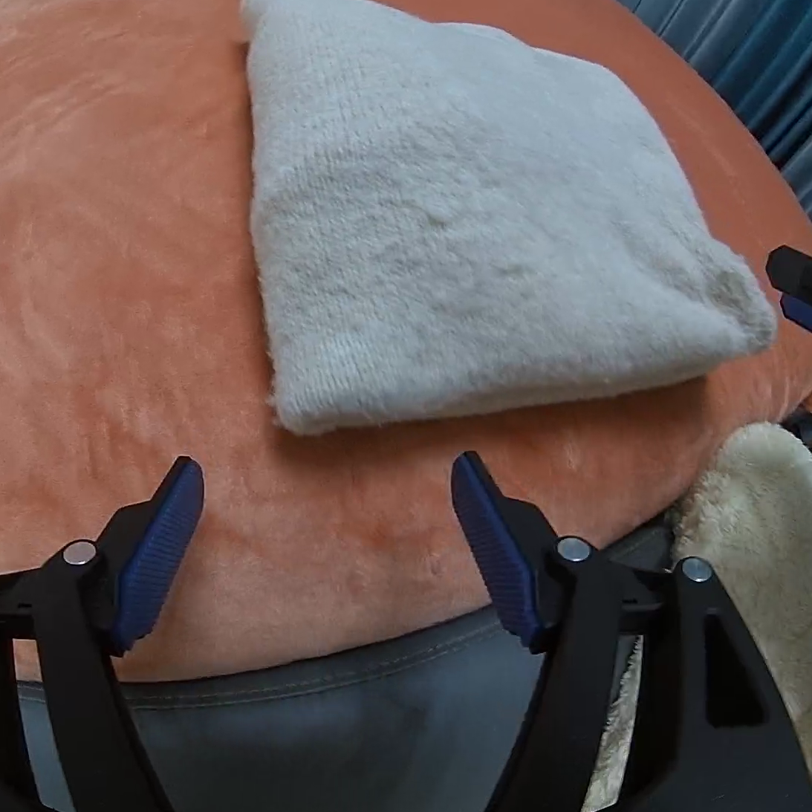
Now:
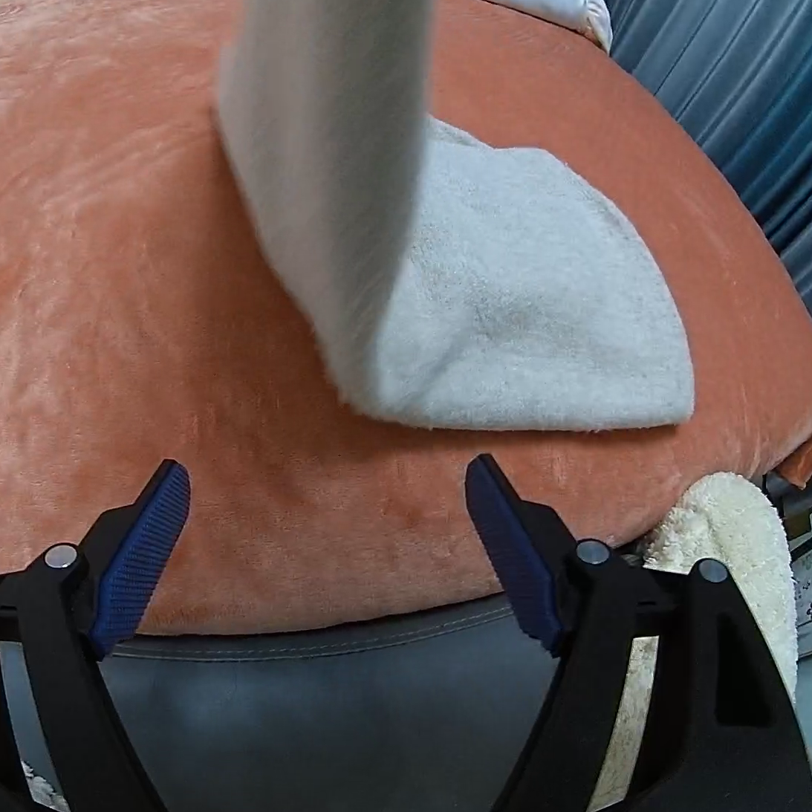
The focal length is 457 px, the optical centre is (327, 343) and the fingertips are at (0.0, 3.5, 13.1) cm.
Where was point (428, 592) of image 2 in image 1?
[407, 618]
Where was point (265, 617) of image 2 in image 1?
[210, 666]
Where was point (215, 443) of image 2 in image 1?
[111, 468]
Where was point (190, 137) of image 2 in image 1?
[93, 94]
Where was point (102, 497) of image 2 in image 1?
out of view
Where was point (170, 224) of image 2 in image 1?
[61, 199]
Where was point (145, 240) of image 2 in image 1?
[31, 222]
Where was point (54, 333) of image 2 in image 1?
out of view
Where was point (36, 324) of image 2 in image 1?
out of view
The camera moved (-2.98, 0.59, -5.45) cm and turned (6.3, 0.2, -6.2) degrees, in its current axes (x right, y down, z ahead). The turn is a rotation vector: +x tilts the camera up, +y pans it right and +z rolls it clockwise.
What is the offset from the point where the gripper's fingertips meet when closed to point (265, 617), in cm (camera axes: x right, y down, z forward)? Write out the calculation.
Same point in image 1: (210, 666)
Lens distortion: too large to triangulate
Estimated depth ≈ 16.5 cm
Right of the camera ≈ -2.6 cm
Down from the camera ≈ 11.5 cm
From the fingertips = (right, down, depth) − fingertips = (-2.6, 11.5, 16.5) − (0.0, 3.5, 13.1) = (-2.6, 8.0, 3.4) cm
Between the fingers? no
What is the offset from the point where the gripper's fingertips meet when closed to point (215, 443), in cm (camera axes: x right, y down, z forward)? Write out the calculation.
Same point in image 1: (111, 468)
Lens distortion: too large to triangulate
Estimated depth ≈ 18.5 cm
Right of the camera ≈ -4.7 cm
Down from the camera ≈ 4.2 cm
From the fingertips = (right, down, depth) − fingertips = (-4.7, 4.2, 18.5) − (0.0, 3.5, 13.1) = (-4.7, 0.7, 5.4) cm
Between the fingers? no
